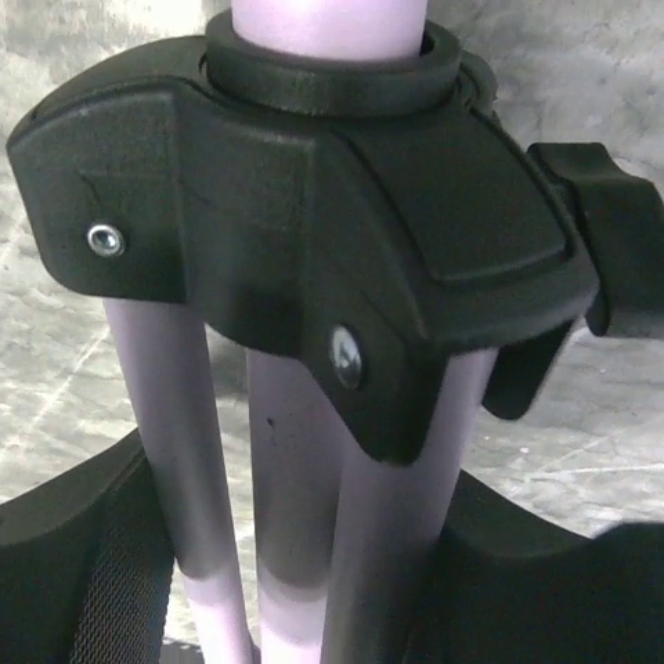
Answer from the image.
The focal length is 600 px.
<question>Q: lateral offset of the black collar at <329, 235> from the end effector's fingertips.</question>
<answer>0.8 centimetres to the right.</answer>
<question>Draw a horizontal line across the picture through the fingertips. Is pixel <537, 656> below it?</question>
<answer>Yes.</answer>
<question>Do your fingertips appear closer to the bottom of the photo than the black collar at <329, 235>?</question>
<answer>Yes.</answer>
